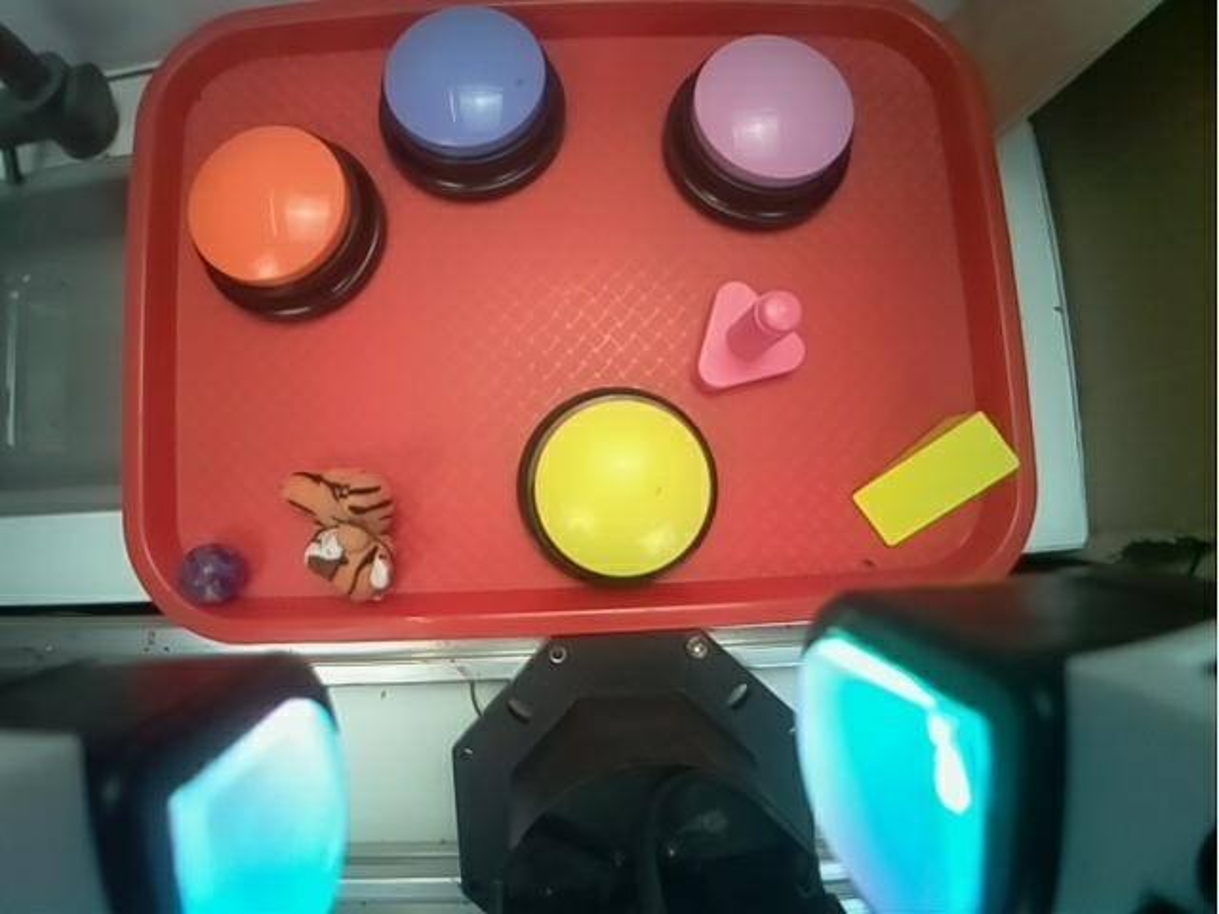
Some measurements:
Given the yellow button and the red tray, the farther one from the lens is the red tray.
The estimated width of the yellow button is 80 millimetres.
